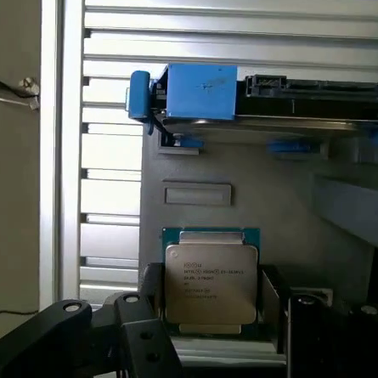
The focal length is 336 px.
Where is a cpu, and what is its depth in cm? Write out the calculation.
Pixel: (210, 283)
Edges: (208, 333), (210, 229)
Size in pixels = √((210 − 208)² + (333 − 229)²) = 104 px
Physical size ≈ 4.5 cm
Distance = focal length × physical size / size in pixels = 336 × 4.5 / 104 = 14.5 cm
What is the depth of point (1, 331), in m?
1.17
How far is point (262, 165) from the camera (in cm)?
27.6
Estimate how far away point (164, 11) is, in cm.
27.5
